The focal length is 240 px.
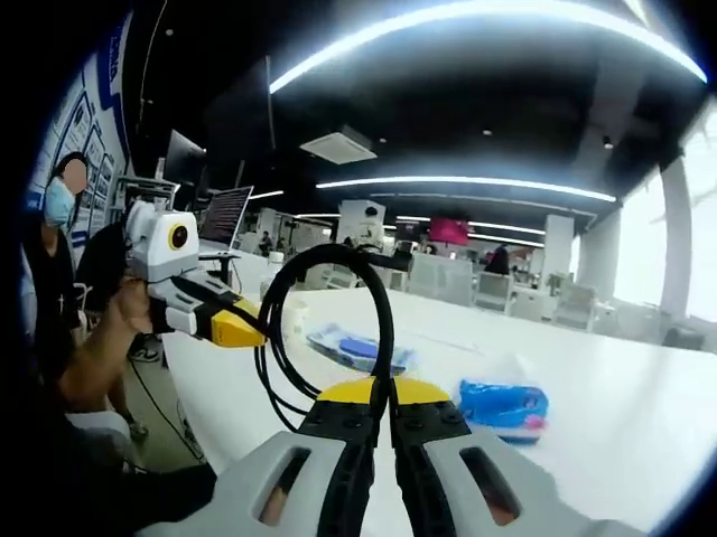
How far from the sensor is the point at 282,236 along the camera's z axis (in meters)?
5.218

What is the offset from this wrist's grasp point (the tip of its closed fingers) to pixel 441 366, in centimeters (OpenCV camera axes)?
(11.0, 13.7, 32.5)

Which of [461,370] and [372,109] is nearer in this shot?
[461,370]

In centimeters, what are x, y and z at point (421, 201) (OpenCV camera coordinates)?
(91.9, -167.8, 542.3)

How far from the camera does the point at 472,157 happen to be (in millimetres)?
3330

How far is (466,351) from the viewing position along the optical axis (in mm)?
539

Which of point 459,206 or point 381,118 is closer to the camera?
point 381,118

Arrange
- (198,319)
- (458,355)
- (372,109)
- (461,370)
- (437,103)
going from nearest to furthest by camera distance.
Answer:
(198,319) < (461,370) < (458,355) < (437,103) < (372,109)

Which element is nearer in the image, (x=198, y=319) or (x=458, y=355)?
(x=198, y=319)

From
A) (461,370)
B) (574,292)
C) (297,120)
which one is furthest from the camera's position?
(297,120)

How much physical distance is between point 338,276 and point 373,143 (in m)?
2.240

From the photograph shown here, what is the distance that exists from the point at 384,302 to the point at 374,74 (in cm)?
272.2

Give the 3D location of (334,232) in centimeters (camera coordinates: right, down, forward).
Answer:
(-106.5, -89.3, 511.2)

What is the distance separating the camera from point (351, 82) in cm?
202.1

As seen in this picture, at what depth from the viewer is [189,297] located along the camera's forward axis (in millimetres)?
167

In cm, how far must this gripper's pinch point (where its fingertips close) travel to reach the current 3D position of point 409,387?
2.8

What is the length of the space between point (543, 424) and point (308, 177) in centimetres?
583.2

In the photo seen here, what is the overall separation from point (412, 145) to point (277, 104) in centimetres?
217.8

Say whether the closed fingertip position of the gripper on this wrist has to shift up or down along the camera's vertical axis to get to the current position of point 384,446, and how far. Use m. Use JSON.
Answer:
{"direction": "down", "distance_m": 0.141}

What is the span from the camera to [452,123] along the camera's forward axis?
2.582m

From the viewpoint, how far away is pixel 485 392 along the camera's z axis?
0.255m

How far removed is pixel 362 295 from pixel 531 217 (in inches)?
215.81

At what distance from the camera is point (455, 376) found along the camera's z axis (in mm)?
410

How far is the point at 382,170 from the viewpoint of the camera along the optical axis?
14.734 feet

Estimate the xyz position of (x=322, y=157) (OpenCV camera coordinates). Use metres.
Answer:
(-1.096, -2.085, 3.833)

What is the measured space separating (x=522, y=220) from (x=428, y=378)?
18.983ft

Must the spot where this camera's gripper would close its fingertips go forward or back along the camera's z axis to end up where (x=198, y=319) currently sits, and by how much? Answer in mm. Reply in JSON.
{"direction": "forward", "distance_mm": 26}
